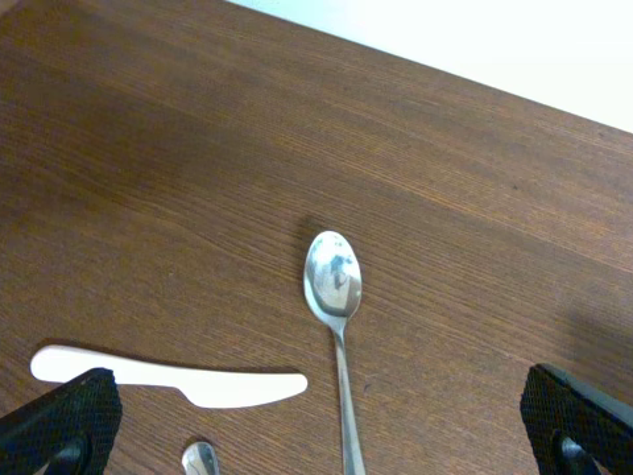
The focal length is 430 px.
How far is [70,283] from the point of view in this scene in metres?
0.31

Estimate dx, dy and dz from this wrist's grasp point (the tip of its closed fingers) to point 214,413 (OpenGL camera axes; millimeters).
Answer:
(-66, -78, -178)

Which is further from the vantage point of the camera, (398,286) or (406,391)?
(398,286)

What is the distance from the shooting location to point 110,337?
29.2 cm

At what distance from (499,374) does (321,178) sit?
19.8cm

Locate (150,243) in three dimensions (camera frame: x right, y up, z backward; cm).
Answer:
(-12.4, -0.4, -32.4)

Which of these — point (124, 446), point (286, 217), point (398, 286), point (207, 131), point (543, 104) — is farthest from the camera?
point (543, 104)

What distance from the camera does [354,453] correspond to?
0.869 feet

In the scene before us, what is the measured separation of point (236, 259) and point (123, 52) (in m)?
0.25

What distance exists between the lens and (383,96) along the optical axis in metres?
0.40

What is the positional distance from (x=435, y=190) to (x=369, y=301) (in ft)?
0.37

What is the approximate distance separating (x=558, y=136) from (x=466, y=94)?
0.300 ft

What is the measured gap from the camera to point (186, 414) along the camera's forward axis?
0.892 ft

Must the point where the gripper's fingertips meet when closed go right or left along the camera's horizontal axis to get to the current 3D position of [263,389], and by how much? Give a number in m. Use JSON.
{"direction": "left", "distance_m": 0.036}

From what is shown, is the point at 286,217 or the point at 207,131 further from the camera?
the point at 207,131

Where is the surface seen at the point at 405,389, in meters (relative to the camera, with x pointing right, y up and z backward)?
(0.059, -0.101, -0.283)

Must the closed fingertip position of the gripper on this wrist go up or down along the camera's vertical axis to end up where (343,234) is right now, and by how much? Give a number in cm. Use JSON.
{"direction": "up", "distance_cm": 3.7}

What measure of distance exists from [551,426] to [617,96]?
1.300ft

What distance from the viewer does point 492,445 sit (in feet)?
0.88

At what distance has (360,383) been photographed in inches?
11.18

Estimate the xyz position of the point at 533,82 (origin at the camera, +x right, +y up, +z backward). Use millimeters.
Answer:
(200, 143, -389)

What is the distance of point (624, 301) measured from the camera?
0.32 metres

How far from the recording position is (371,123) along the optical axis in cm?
38.2

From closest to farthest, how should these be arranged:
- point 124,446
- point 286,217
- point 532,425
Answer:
point 532,425 < point 124,446 < point 286,217

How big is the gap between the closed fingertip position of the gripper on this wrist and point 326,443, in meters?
0.20

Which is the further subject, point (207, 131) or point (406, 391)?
point (207, 131)

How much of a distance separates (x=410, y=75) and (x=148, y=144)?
0.816ft
